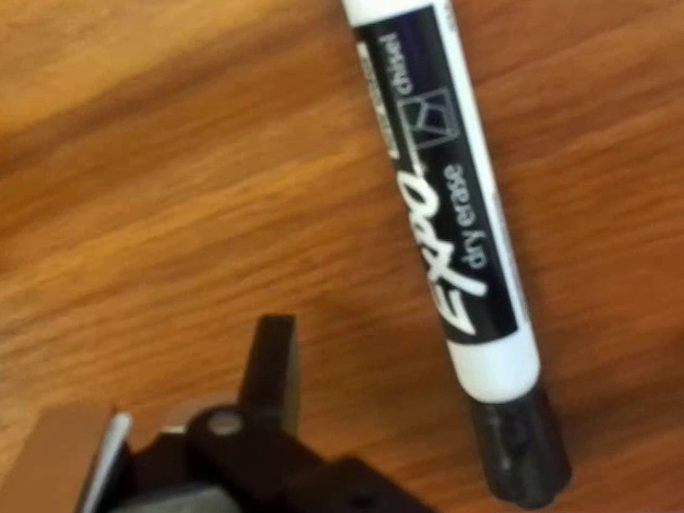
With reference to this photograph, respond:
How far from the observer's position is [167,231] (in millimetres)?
179

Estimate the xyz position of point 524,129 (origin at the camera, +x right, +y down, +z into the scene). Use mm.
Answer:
(37, -26, 161)

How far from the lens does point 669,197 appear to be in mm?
161

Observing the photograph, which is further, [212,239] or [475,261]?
[212,239]

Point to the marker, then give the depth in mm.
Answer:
[429,129], 148 mm

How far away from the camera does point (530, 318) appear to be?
175 mm

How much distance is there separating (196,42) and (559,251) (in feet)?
0.285

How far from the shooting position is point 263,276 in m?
0.180

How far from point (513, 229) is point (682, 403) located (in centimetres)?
5.6

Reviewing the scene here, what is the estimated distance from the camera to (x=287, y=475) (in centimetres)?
10.2

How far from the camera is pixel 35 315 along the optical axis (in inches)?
7.52

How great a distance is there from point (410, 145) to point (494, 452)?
7.2cm

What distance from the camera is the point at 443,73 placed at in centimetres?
14.6

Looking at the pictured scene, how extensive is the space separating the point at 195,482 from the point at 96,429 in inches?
0.61

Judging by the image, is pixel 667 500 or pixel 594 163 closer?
pixel 594 163

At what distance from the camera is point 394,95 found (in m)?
0.148

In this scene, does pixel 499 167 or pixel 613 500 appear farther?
pixel 613 500

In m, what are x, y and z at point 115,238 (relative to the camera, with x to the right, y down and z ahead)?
(-0.051, -0.004, 0.181)
